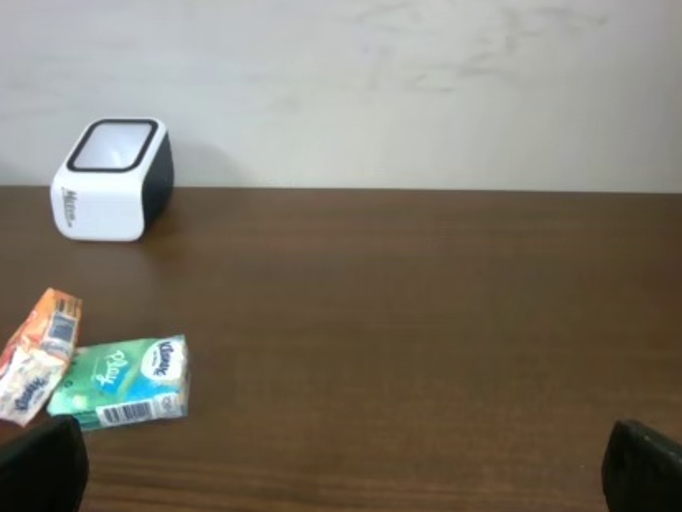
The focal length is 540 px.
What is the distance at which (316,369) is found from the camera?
362 millimetres

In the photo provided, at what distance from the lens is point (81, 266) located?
1.576 ft

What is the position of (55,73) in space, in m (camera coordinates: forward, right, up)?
(0.586, -0.315, 0.202)

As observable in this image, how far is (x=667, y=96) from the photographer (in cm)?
56.7

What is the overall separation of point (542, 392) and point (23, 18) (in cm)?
61.3

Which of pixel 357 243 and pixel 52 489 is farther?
pixel 357 243

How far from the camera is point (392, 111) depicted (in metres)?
0.590

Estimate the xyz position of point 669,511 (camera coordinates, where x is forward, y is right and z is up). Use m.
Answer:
(0.077, 0.047, -0.037)

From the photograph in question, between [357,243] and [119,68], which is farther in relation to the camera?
[119,68]

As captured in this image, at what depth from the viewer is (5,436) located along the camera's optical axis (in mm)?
311

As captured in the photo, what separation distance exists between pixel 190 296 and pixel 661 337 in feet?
1.184

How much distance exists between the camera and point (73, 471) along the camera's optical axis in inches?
3.60

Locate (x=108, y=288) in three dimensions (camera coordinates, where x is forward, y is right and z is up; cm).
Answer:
(45.0, -19.6, -2.7)

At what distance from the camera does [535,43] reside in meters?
0.548

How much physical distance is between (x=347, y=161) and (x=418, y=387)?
13.44 inches

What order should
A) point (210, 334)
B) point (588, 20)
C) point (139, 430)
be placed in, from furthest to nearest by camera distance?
point (588, 20) > point (210, 334) > point (139, 430)

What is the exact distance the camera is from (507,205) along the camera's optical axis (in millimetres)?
588

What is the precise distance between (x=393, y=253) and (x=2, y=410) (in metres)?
0.322

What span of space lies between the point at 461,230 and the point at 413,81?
171mm

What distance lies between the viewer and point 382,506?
27.2 centimetres

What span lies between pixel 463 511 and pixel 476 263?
25.2 centimetres

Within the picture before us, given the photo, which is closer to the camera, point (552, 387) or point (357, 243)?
point (552, 387)

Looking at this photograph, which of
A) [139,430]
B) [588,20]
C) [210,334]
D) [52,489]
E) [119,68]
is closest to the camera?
[52,489]
